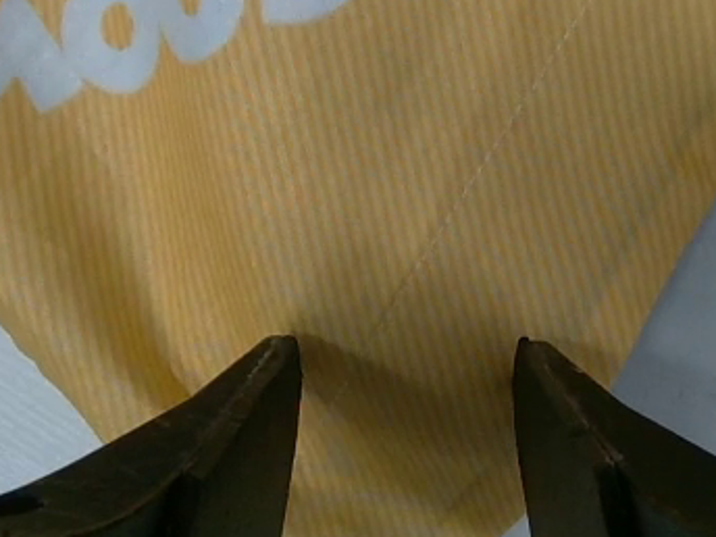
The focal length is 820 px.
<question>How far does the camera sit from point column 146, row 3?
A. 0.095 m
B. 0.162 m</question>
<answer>B.</answer>
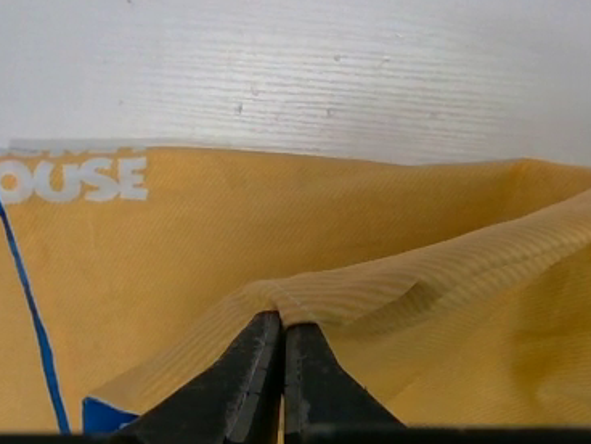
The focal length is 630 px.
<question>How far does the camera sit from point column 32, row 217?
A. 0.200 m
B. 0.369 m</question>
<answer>B.</answer>
